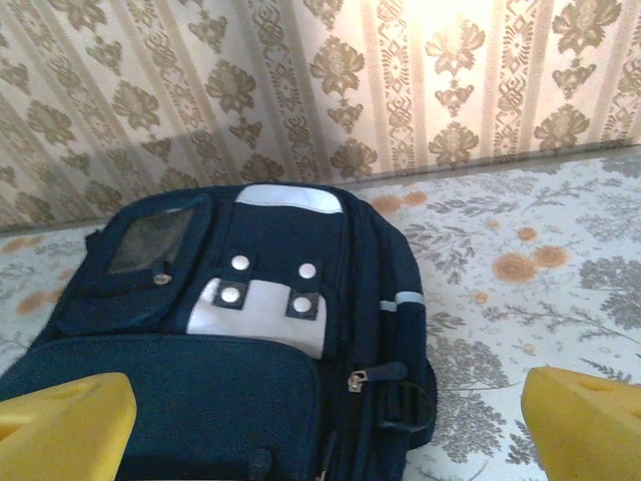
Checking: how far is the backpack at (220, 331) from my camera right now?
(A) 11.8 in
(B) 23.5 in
(A) 11.8 in
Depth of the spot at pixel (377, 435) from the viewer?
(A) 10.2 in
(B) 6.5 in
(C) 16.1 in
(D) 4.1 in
(A) 10.2 in
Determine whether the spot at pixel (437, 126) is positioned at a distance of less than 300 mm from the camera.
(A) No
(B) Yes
(A) No
